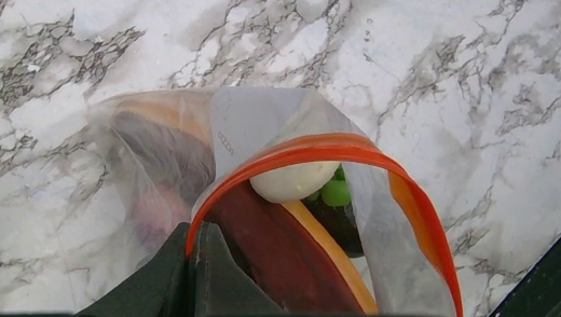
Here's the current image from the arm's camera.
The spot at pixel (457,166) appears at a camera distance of 45 centimeters.
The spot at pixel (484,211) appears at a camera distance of 45 centimeters.
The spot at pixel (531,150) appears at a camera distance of 48 centimeters.
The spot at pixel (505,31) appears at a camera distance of 50 centimeters.
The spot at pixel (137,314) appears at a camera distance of 7 centimeters.
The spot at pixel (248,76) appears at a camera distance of 40 centimeters.
